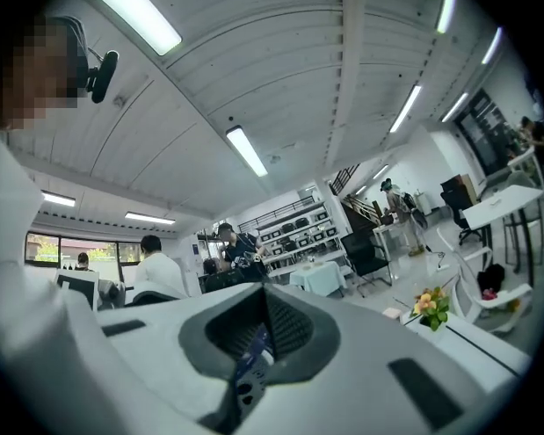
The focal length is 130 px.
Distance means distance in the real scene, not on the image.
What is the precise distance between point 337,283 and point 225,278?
1.80 m

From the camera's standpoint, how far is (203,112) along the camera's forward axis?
1.17m

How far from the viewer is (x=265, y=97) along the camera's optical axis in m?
1.33

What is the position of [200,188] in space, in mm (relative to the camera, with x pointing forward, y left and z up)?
(2570, 1503, 623)

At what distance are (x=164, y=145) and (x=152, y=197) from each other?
1358mm

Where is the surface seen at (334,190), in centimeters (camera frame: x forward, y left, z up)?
(528.4, -262.9, 114.9)

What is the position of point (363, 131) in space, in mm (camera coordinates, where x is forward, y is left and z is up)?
(2397, -2087, 1950)

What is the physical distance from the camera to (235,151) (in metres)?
1.87

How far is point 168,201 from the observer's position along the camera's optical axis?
2.46 meters

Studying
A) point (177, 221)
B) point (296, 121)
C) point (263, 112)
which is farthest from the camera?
point (177, 221)

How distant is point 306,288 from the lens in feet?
5.86

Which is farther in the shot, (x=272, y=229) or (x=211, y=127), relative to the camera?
(x=272, y=229)

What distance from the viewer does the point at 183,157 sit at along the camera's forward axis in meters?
1.69

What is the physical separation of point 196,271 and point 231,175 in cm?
388.6

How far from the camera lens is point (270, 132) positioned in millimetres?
1900

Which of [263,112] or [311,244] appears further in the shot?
[311,244]

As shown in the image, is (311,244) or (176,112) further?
(311,244)

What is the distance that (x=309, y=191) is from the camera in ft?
15.40

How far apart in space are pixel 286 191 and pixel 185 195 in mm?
2527

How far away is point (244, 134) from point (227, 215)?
9.691 feet

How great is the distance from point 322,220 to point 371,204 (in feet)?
10.34

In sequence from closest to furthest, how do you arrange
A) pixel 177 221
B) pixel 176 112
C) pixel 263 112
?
pixel 176 112 → pixel 263 112 → pixel 177 221

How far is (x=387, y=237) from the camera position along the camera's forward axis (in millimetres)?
3144
